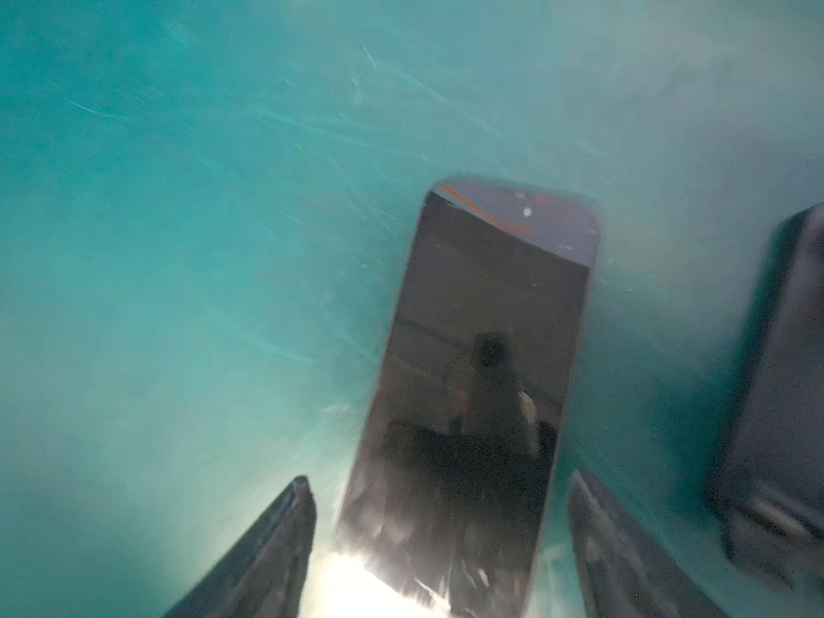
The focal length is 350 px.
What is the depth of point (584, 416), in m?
0.14
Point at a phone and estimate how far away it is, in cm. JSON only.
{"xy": [454, 466], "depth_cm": 13.2}
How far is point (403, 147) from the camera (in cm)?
16.8
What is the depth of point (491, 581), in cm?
12.4
